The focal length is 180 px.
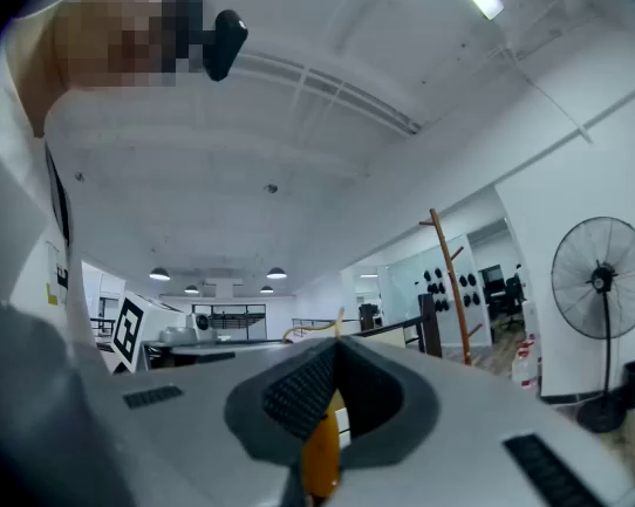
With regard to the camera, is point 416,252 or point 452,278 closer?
point 452,278

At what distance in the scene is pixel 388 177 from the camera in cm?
251.8

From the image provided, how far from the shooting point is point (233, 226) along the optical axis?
438.9 centimetres

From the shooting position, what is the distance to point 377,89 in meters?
1.430

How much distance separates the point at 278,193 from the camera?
3.459m

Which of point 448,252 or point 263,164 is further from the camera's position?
point 263,164

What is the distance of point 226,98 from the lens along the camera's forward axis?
5.471ft

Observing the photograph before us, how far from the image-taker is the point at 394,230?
7.938ft

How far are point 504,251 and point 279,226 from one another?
24.719 ft

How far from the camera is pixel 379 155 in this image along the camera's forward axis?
2681mm

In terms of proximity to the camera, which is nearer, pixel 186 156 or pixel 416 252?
pixel 186 156

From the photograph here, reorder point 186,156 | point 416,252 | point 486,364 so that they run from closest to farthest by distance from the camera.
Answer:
point 486,364, point 186,156, point 416,252

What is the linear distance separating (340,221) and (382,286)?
2.355 meters

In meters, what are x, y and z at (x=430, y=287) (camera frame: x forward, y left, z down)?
(3.736, -2.719, 0.854)

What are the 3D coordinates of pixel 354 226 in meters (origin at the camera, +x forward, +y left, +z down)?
(3.349, -0.712, -0.525)

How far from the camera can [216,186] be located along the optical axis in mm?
3052

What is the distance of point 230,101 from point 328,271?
3.761m

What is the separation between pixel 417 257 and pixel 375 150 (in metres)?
2.940

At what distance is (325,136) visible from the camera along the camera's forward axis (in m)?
2.331

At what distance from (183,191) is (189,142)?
4.382 feet

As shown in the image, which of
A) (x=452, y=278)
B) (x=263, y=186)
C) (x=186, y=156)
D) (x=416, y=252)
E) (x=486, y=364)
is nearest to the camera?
(x=452, y=278)

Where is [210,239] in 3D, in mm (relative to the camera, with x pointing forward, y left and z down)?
(4876, 3157, -391)

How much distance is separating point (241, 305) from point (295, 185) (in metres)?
4.554
